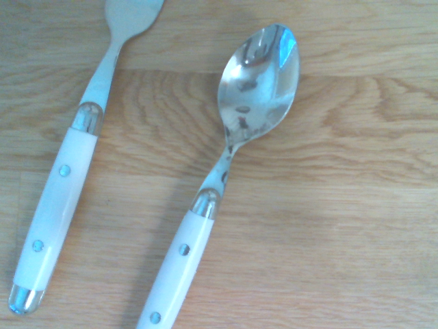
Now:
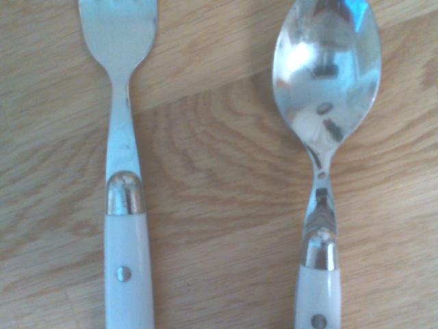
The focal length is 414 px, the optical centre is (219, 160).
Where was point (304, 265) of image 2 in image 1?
[190, 210]
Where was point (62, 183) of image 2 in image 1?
[49, 97]
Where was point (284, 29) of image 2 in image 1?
[237, 51]
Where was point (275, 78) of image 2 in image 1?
[221, 79]
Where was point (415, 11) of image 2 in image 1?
[335, 72]
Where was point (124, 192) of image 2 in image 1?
[88, 116]
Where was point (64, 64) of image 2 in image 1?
[84, 16]
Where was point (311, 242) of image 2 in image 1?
[201, 196]
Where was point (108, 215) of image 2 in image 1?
[71, 127]
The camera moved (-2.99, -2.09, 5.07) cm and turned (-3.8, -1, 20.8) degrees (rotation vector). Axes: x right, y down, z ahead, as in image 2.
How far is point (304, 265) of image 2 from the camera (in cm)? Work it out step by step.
Match in image 1: (190, 210)
Lens distortion: small
Without the rotation = (190, 210) rotated by (3.8, 1, -20.8) degrees = (212, 189)
Parallax in x = 212 − 304 = -92 px
Pixels from centre = 212 − 219 = -7 px
Depth = (focal length × move right − pixels from centre × move ahead) ÷ parallax = (414 × (-2.99) − (-7) × 5.07) ÷ (-92) = (-1237.86 − (-35.49)) ÷ (-92) = -1202.37 ÷ (-92) = 13.1 cm
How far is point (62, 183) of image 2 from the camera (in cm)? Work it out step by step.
Match in image 1: (49, 97)
Lens distortion: small
Without the rotation = (49, 97) rotated by (3.8, 1, -20.8) degrees = (40, 133)
Parallax in y = 133 − 183 = -50 px
Pixels from centre = 133 − 160 = -27 px
Depth = (focal length × move down − pixels from centre × move ahead) ÷ parallax = (414 × (-2.09) − (-27) × 5.07) ÷ (-50) = (-865.26 − (-136.89)) ÷ (-50) = -728.37 ÷ (-50) = 14.6 cm
